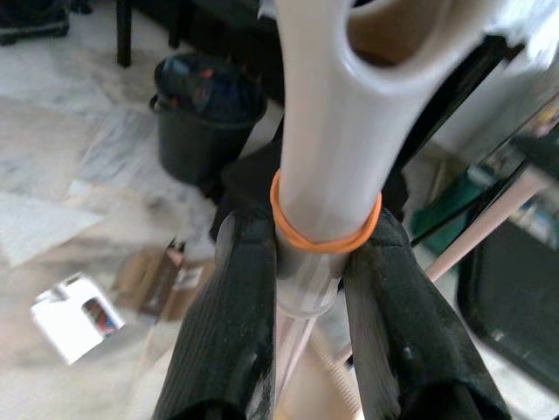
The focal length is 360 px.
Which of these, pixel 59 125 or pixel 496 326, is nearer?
pixel 496 326

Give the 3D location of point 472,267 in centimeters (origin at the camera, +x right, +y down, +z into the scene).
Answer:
(39.3, 12.0, 73.6)

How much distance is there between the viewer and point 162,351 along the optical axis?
30.71 inches

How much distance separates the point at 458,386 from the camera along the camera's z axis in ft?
0.26

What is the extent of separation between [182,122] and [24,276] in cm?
49.0

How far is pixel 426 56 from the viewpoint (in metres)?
0.08

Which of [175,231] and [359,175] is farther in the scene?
[175,231]

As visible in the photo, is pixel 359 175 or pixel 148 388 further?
pixel 148 388

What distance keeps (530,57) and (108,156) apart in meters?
1.07

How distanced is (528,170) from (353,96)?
28.5 centimetres

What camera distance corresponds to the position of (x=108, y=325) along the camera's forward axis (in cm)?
74.2

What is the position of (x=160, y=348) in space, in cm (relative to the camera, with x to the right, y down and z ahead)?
(-26.9, 30.7, 78.2)

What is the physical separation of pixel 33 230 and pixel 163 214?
29.9cm

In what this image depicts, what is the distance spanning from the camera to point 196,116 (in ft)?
2.75

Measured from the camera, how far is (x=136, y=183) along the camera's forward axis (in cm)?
100.7

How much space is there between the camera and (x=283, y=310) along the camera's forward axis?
11.1 cm

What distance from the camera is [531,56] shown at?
0.73 m
